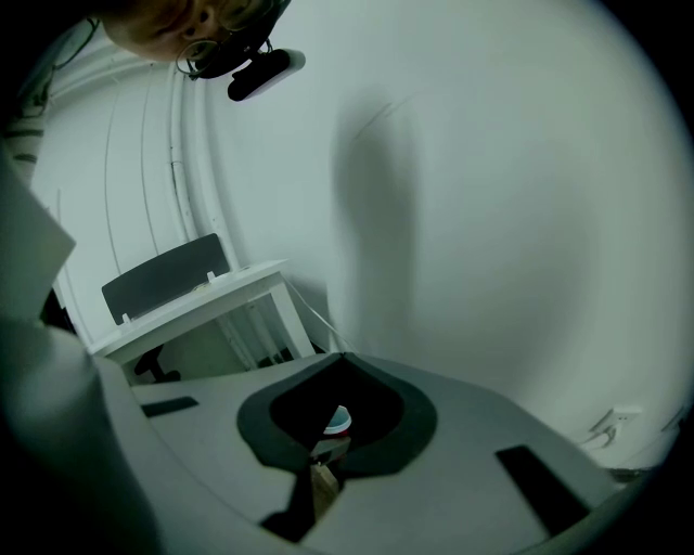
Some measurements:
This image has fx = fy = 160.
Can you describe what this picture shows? A fisheye view over a grey gripper with a dark opening in a white-walled room, with a white table at left and part of a person's face with glasses at the top.
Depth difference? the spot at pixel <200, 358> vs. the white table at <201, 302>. The spot at pixel <200, 358> is farther by 44.4 cm.
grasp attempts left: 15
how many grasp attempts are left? There are 15 grasp attempts left.
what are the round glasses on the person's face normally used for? Helping someone see clearly
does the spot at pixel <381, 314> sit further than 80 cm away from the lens No.
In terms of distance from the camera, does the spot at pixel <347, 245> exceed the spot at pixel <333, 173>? Yes.
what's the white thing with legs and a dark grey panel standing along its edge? It's a white table or desk.
